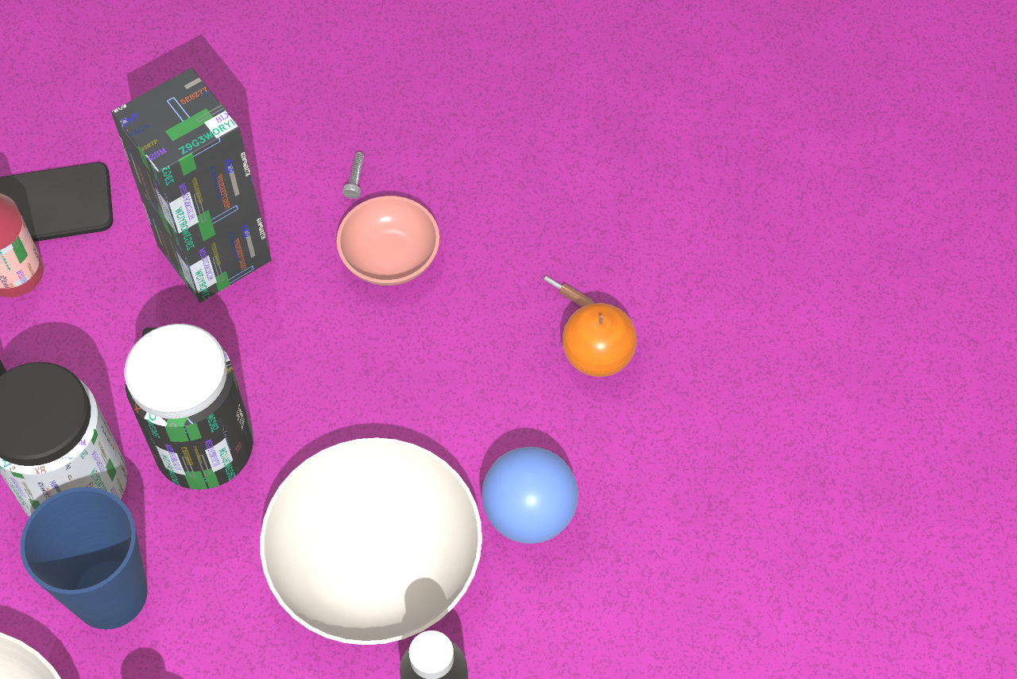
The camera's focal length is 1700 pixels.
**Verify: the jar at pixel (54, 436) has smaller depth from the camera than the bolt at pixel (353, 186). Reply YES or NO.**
YES.

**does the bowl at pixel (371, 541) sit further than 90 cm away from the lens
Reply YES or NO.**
YES.

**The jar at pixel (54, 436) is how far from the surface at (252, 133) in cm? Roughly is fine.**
40 cm.

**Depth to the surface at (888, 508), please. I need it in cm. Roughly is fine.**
133 cm.

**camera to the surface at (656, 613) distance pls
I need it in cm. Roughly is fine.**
129 cm.

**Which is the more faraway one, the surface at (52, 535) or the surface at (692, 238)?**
The surface at (692, 238).

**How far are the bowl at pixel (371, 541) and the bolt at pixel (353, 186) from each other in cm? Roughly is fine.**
32 cm.

